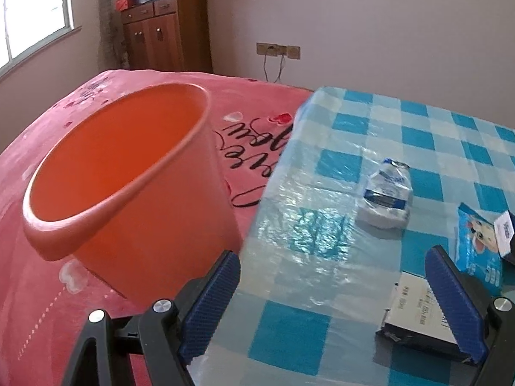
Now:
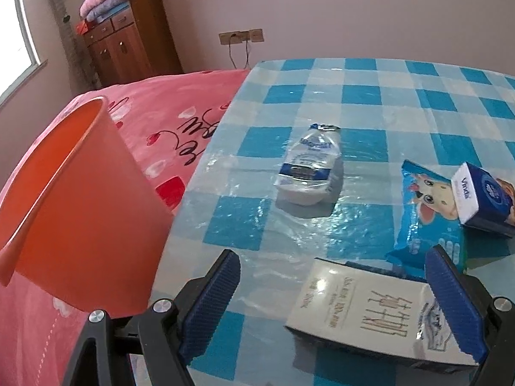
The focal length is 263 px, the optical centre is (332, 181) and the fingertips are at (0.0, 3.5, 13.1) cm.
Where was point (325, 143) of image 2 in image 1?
[399, 178]
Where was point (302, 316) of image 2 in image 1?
[399, 315]
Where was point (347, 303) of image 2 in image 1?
[430, 306]
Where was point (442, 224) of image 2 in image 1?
[489, 255]
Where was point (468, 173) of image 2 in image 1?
[509, 219]
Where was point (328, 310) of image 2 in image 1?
[418, 311]
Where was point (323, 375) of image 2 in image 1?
[398, 369]
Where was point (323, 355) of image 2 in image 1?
[398, 352]
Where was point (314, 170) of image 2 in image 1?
[393, 199]
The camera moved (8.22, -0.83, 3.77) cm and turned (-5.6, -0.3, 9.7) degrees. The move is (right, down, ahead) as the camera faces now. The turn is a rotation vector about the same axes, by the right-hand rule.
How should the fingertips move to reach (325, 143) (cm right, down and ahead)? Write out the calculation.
Same point in image 1: (399, 178)
Lens distortion: small
Corrected for the turn = (399, 178) rotated by (5.6, 0.3, -9.7) degrees = (397, 141)
Disparity in x = 397 - 325 = 72 px
Pixels from centre = 397 - 332 = 65 px
Depth = (focal length * move right - pixels from centre * move ahead) / disparity = (263 * 8.22 - 65 * 3.77) / 72 = (2161.86 - 245.05) / 72 = 1916.81 / 72 = 26.6 cm
Right of the camera = (x - centre x) * depth / focal length = (325 - 332) * 26.6 / 263 = -0.7 cm
Down from the camera = (y - centre y) * depth / focal length = (143 - 181) * 26.6 / 263 = -3.8 cm
Offset = (right, down, depth) - fingertips = (-0.7, -3.8, 26.6) - (0.0, 3.5, 13.1) = (-0.7, -7.3, 13.5) cm
Between the fingers? no
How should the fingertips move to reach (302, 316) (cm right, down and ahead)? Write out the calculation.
Same point in image 1: (399, 315)
Lens distortion: too large to triangulate
Depth by eye: about 14.1 cm
Right of the camera: about -1.8 cm
Down from the camera: about 8.1 cm
Offset = (right, down, depth) - fingertips = (-1.8, 8.1, 14.1) - (0.0, 3.5, 13.1) = (-1.8, 4.6, 1.0) cm
Between the fingers? no
